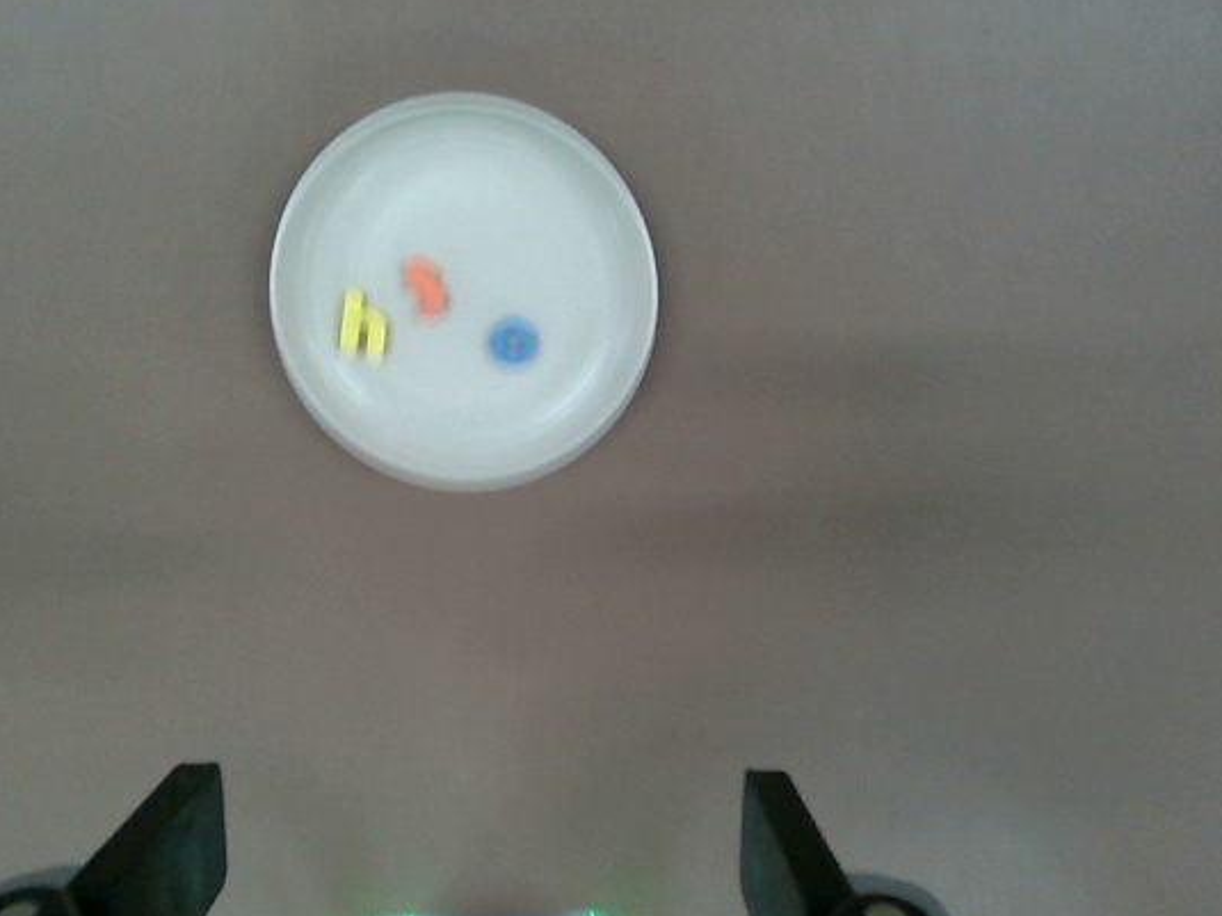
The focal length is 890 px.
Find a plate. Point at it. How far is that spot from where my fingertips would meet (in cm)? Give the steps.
Where the fingertips would meet: at (491, 789), depth ~ 16.4 cm
Plate: at (567, 407), depth ~ 48.8 cm
Forward = object depth - fingertip depth = 48.8 - 16.4 = 32.4 cm
Right of the fingertips ~ 2.1 cm
Down from the fingertips ~ -9.3 cm
Total distance = sqrt(forward**2 + right**2 + down**2) = sqrt(32.4**2 + 2.1**2 + (-9.3)**2) = 33.8 cm
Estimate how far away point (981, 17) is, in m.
0.441
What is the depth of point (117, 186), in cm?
44.5
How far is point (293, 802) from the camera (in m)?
0.582
